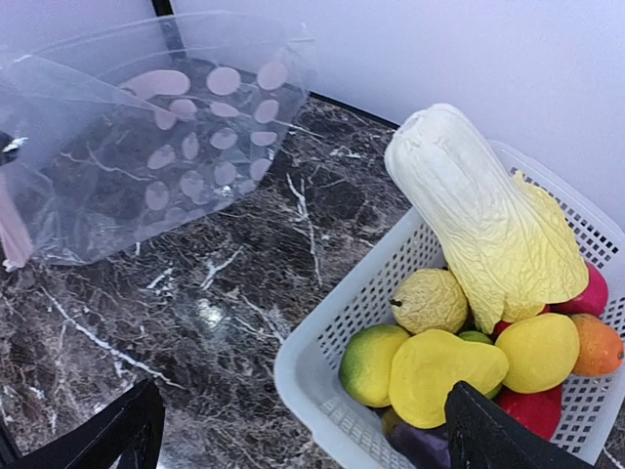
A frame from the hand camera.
Should the jaws be shifted right to match up with the cabbage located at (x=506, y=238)?
Options: Yes | No
=> Yes
Is 40 centimetres more than the distance from the fingertips to the food located at (x=428, y=302)?
Options: No | Yes
=> Yes
What's the approach-axis offset to the cabbage from the fingertips?
Options: 2.3 centimetres | 7.5 centimetres | 13.7 centimetres | 4.2 centimetres
=> 13.7 centimetres
